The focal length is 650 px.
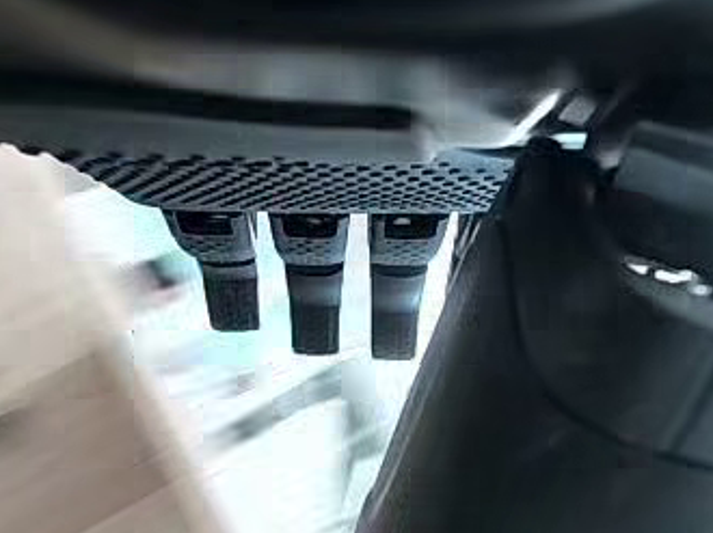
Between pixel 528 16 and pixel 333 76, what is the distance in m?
0.015

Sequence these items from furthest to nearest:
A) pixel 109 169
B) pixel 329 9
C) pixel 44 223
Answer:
pixel 44 223
pixel 109 169
pixel 329 9

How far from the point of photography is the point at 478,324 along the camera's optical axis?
0.197ft

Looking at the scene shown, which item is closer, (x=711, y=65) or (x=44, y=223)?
(x=711, y=65)

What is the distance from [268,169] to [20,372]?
287 mm

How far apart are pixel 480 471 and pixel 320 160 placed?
0.112ft

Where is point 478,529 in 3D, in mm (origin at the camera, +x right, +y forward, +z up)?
(12, 62, -26)

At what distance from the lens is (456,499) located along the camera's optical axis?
63mm

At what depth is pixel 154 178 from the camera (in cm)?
8.4

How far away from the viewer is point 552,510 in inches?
2.30

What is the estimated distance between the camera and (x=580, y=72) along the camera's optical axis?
0.051 metres

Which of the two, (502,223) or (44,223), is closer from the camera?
(502,223)

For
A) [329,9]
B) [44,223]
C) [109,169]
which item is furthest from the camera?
[44,223]

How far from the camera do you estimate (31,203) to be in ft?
0.877

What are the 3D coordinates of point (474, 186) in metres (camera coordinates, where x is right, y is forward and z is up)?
(0.015, 0.085, 0.010)

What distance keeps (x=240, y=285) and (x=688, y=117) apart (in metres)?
0.111

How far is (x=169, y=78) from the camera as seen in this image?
5.4cm

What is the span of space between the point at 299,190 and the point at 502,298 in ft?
0.131

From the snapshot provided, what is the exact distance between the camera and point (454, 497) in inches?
2.48

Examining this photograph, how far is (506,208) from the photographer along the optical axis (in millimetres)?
61

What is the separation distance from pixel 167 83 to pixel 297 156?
15 millimetres

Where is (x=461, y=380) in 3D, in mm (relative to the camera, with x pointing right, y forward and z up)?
(10, 62, -11)

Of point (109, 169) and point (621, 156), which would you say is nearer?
point (621, 156)
